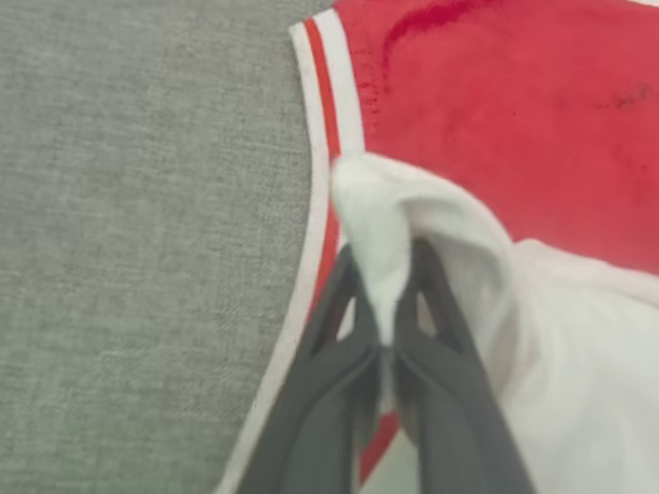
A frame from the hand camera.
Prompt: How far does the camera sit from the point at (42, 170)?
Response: 6.0 inches

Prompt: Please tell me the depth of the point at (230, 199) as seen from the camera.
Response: 6.2 inches

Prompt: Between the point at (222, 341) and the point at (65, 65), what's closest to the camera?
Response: the point at (222, 341)

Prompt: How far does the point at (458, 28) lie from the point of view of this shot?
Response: 7.5 inches

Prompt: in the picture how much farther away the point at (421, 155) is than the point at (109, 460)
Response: 1.5 inches

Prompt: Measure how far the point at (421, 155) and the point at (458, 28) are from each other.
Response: 2.1 inches

